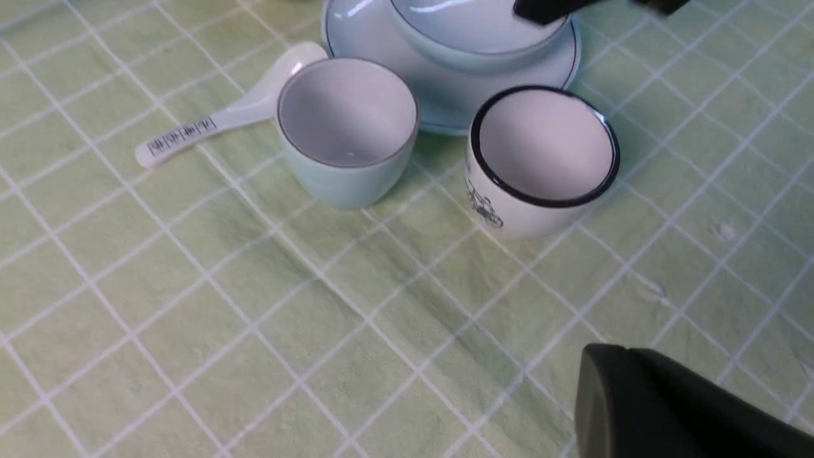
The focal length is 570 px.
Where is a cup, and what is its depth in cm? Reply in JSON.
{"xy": [541, 145], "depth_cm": 32.7}
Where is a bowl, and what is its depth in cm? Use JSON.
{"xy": [470, 34], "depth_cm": 41.9}
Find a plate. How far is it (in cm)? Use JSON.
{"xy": [360, 34], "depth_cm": 40.3}
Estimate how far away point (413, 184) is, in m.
0.361
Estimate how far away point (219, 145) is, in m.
0.359
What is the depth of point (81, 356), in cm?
29.6
